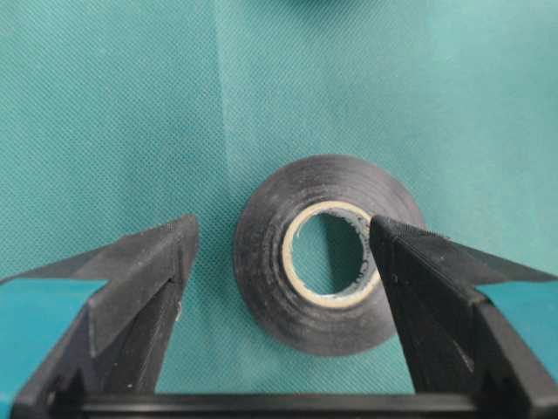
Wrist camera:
What's the distance from my viewpoint to the black tape at pixel <261, 278>?
A. 0.040 meters
B. 0.191 meters
C. 0.019 meters
D. 0.088 meters
Answer:
B. 0.191 meters
Determine the distance from the spot at <524, 223> to the black tape at pixel <261, 278>.
A. 0.113 meters
B. 0.070 meters
Answer:
A. 0.113 meters
Distance of the spot at <240, 382> from the lens?
A. 0.201 meters
B. 0.105 meters
Answer:
A. 0.201 meters
